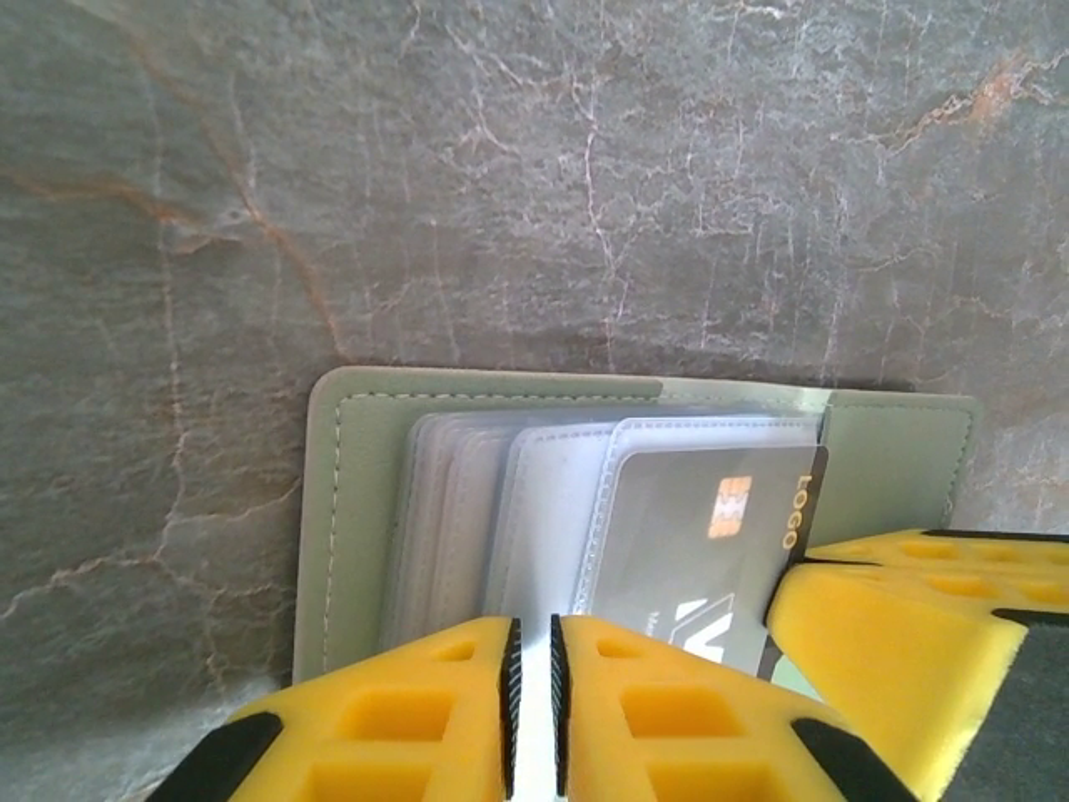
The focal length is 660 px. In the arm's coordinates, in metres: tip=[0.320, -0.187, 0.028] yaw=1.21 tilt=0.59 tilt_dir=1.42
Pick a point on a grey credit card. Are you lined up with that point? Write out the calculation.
Grey credit card: pixel (707, 527)
Spot straight below the gripper: (516, 626)
Gap right in the image: about 0.038 m
Gap up in the image: about 0.005 m
Image right, in the arm's axes = (cos(yaw), sin(yaw)) = (cos(1.21), sin(1.21)) = (0.353, 0.936)
Image up, in the arm's axes = (-sin(yaw), cos(yaw)) = (-0.936, 0.353)
Move = gap right * image right + gap up * image up = 0.038 * (0.353, 0.936) + 0.005 * (-0.936, 0.353) = (0.009, 0.037) m
New position = tip + move = (0.320, -0.187) + (0.009, 0.037) = (0.329, -0.150) m
Length of the move = sqrt(0.009^2 + 0.037^2) = 0.038 m
Lined up (within 0.02 m)? 0.038 >= 0.02, so no
